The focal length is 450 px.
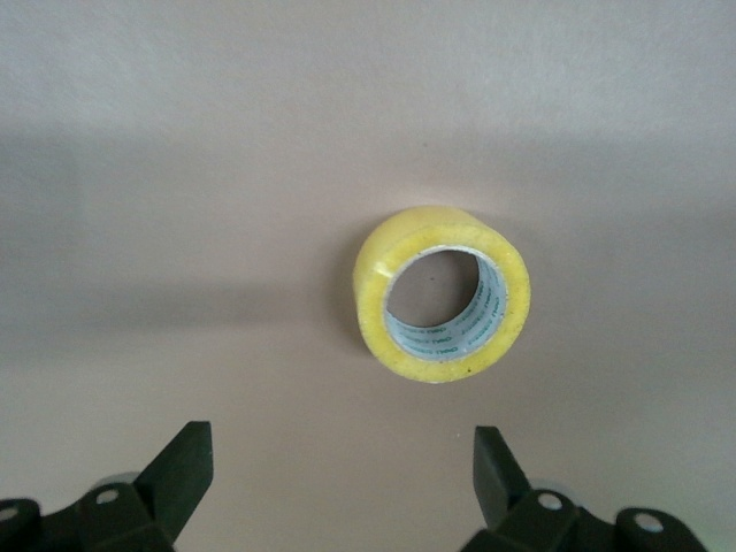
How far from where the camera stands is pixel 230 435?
13.93 inches

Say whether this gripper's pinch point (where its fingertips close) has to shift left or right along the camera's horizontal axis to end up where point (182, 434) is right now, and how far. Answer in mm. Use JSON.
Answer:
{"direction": "left", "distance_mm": 49}

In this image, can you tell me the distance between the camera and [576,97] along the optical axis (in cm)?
28.9

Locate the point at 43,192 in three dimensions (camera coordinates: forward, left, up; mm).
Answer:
(276, 205, 55)

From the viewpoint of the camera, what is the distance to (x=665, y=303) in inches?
13.86

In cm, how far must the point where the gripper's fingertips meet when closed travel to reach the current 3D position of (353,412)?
19.9

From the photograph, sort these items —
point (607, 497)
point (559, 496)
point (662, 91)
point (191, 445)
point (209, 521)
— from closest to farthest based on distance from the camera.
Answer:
1. point (559, 496)
2. point (191, 445)
3. point (662, 91)
4. point (209, 521)
5. point (607, 497)

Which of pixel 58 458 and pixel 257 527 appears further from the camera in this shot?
pixel 257 527

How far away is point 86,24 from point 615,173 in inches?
13.51

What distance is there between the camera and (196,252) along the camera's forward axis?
0.300 meters

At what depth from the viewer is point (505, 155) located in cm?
29.8

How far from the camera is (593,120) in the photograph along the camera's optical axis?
11.63 inches

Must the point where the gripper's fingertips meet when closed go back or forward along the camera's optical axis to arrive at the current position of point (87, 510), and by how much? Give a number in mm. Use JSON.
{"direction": "back", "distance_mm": 63}

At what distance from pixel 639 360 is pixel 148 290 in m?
0.388

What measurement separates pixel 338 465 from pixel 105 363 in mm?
199

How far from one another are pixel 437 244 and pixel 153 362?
0.223 meters

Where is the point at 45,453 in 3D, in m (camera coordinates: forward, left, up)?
(0.343, 0.253, -0.134)

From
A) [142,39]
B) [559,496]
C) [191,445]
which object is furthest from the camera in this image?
[142,39]

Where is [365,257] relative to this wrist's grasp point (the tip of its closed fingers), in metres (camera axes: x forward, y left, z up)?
(0.127, -0.006, 0.078)

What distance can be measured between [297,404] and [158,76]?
245mm

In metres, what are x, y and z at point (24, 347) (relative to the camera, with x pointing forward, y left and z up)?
(0.311, 0.244, -0.047)

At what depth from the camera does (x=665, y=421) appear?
1.301 ft

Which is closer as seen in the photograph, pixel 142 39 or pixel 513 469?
pixel 513 469

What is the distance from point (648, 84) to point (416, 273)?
19.7cm

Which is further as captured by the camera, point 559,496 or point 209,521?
point 209,521

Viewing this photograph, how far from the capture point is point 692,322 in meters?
0.362

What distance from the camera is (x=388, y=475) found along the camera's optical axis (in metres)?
0.386
